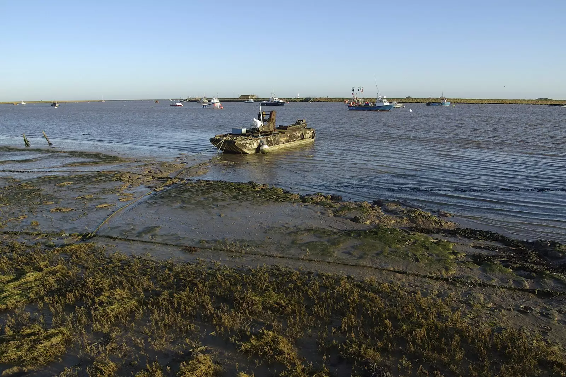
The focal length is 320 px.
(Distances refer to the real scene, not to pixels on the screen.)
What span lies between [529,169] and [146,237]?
65.5ft

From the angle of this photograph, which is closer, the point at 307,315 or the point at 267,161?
the point at 307,315

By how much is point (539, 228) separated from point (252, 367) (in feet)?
33.0

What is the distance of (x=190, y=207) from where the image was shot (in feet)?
36.2

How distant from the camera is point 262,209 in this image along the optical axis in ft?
36.3

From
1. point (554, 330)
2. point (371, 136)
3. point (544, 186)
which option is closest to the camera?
point (554, 330)

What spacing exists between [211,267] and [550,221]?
10.7 m

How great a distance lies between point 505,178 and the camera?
16.1 metres

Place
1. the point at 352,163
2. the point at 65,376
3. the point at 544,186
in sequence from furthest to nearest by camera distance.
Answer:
1. the point at 352,163
2. the point at 544,186
3. the point at 65,376

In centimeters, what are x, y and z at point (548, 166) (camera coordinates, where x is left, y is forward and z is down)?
(-1552, 1895, -130)

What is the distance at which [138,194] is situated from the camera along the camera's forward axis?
12.6 metres

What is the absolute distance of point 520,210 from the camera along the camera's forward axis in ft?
37.4

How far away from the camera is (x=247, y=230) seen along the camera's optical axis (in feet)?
29.8

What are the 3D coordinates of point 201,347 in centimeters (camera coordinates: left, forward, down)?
(113, 446, 219)

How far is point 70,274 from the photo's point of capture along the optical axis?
21.0 ft

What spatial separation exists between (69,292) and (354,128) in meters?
40.4

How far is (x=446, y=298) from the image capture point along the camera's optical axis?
229 inches

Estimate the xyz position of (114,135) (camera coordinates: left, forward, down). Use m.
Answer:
(18.02, 34.72, -5.64)

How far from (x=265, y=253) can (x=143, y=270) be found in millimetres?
2633

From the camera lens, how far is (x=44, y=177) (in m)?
14.9

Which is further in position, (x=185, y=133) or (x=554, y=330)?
(x=185, y=133)

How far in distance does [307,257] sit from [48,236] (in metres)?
6.72

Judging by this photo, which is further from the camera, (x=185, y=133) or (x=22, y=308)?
(x=185, y=133)
